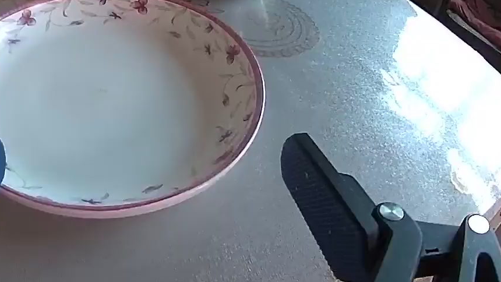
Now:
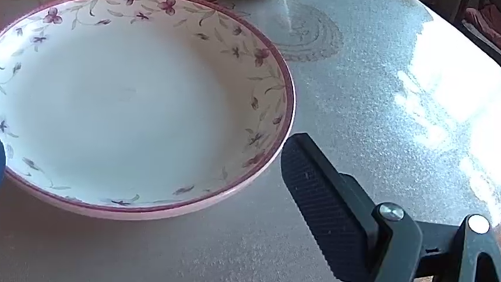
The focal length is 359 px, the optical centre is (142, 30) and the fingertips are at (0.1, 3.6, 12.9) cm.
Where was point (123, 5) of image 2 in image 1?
[96, 5]
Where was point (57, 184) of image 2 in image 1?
[30, 184]
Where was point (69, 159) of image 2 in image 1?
[40, 159]
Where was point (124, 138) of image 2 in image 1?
[95, 138]
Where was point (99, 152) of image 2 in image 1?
[71, 152]
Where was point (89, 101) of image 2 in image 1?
[61, 102]
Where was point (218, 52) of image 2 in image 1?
[190, 49]
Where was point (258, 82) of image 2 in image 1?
[229, 79]
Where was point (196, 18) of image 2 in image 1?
[168, 16]
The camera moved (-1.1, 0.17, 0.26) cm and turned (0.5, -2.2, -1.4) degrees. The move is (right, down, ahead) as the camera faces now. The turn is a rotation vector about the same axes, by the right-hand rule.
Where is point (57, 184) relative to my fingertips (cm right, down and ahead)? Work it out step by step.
Same point in image 1: (30, 184)
Lens distortion: too large to triangulate
Estimated depth ≈ 16.0 cm
Right of the camera ≈ -4.1 cm
Down from the camera ≈ 7.5 cm
From the fingertips = (right, down, depth) − fingertips = (-4.1, 7.5, 16.0) − (0.1, 3.6, 12.9) = (-4.2, 3.9, 3.1) cm
Is that point where the fingertips would close? no
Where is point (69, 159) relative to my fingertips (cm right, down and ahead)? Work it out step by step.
Same point in image 1: (40, 159)
Lens distortion: too large to triangulate
Estimated depth ≈ 18.3 cm
Right of the camera ≈ -4.0 cm
Down from the camera ≈ 7.0 cm
From the fingertips = (right, down, depth) − fingertips = (-4.0, 7.0, 18.3) − (0.1, 3.6, 12.9) = (-4.1, 3.4, 5.4) cm
Is that point where the fingertips would close? no
